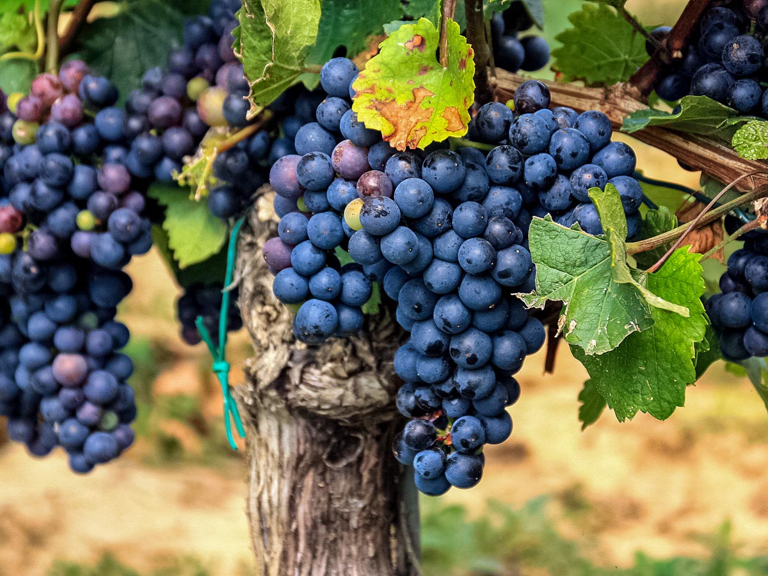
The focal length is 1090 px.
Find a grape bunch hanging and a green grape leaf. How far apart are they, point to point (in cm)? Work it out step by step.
Grape bunch hanging: at (438, 252), depth ≈ 37.3 cm
Green grape leaf: at (655, 347), depth ≈ 36.7 cm
Gap across the image ≈ 7.9 cm
Depth gap = 37.3 - 36.7 = 0.6 cm
Straight-line distance = sqrt(gap across the image^2 + depth gap^2) = sqrt(7.9^2 + 0.6^2) = 7.9 cm
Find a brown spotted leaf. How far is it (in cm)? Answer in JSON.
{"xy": [417, 87], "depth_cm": 37.1}
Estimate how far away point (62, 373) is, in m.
0.504
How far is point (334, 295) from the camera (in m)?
0.388
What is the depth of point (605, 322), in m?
0.354
